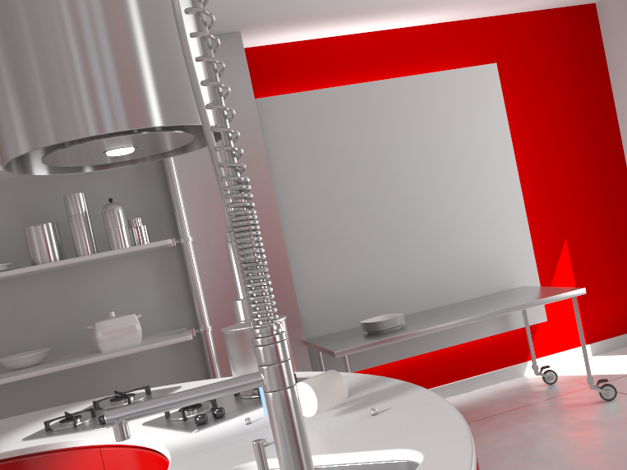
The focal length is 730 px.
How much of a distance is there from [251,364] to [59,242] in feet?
7.24

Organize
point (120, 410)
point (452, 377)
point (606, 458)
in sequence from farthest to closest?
point (452, 377) > point (606, 458) > point (120, 410)

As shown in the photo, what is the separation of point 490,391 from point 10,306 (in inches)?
122

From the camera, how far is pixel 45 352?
3.93m

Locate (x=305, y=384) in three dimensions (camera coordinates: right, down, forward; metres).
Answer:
(-0.02, 0.33, 1.58)

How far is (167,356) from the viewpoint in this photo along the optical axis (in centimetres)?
434

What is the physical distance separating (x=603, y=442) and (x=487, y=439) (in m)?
0.65

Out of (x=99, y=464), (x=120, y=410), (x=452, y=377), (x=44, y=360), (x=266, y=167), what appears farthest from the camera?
(x=452, y=377)

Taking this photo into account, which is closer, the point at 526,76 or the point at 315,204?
the point at 315,204

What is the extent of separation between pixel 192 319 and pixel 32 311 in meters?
0.89

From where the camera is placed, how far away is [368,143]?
470cm

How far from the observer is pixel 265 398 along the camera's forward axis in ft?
2.88

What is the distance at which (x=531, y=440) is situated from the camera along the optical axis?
3.77m

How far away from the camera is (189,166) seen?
172 inches

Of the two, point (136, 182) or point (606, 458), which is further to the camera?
point (136, 182)

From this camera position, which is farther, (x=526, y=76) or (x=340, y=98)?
(x=526, y=76)

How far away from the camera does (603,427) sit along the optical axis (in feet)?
12.2

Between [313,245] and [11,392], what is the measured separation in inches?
75.9

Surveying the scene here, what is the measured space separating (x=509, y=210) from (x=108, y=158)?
3270 mm

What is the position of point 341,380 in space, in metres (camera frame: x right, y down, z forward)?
(0.06, 0.33, 1.63)

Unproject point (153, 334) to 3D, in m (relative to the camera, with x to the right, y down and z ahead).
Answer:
(-0.94, 0.59, 4.33)

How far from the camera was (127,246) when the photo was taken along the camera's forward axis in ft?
12.6

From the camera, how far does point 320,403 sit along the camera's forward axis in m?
1.57
